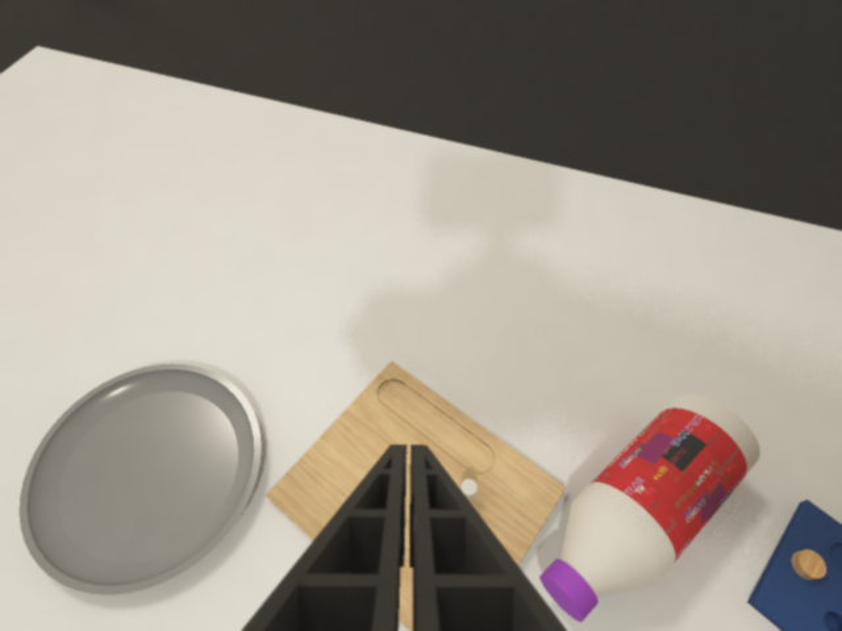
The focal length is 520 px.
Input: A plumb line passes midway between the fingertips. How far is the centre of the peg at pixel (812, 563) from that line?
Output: 24.5 cm
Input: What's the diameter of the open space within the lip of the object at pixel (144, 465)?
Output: 13.9 cm
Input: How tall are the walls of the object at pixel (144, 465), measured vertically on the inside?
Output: 1.0 cm
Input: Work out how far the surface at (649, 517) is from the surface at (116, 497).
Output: 32.5 cm
